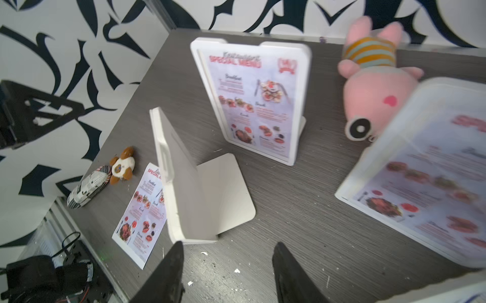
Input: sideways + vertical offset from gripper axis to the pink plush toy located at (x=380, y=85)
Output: Right 223 millimetres and up 58 millimetres.
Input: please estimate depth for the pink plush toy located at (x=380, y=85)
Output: 260 millimetres.
